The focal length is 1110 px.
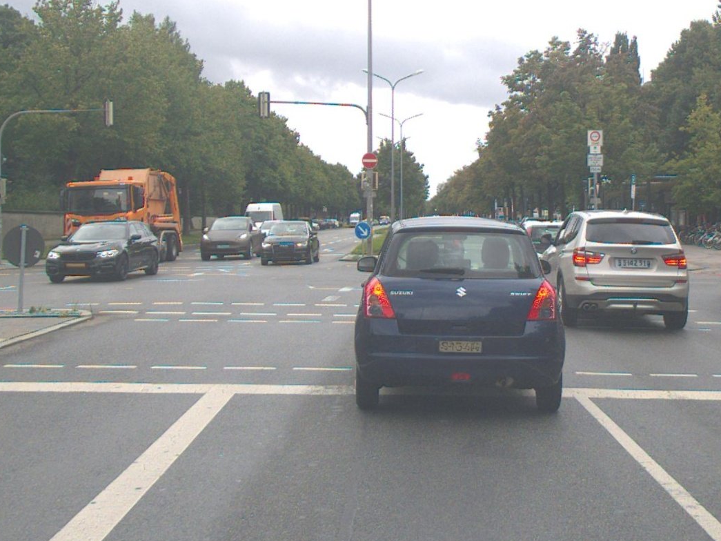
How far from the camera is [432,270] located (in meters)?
8.57

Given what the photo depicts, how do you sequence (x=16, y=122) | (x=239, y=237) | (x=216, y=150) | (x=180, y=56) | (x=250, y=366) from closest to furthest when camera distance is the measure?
(x=250, y=366)
(x=239, y=237)
(x=16, y=122)
(x=180, y=56)
(x=216, y=150)

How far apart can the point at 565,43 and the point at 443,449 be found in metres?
65.3

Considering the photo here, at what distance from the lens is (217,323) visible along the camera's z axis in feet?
52.4

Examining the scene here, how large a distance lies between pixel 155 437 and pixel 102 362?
4082mm

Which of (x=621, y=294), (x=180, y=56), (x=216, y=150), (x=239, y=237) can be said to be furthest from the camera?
(x=216, y=150)

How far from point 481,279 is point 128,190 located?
106 feet

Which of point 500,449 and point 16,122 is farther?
point 16,122

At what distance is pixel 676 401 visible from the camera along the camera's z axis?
9.47m

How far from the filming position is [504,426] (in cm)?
818

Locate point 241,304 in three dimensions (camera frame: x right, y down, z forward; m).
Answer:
(-2.07, 0.56, 19.68)

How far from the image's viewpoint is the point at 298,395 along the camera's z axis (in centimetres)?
961

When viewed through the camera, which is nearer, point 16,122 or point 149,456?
point 149,456

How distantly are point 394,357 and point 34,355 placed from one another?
222 inches

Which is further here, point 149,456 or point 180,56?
point 180,56

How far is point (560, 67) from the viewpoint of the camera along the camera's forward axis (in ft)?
207

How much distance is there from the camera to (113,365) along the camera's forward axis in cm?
1156

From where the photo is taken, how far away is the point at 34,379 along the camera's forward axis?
10.6m

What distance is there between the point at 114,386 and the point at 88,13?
156 feet

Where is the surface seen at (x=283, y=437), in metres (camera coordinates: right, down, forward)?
(-0.54, 1.12, 7.99)

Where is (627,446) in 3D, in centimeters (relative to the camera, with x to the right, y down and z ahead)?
(182, 114, 757)

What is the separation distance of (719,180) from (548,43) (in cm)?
1853

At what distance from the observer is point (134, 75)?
53.5 metres
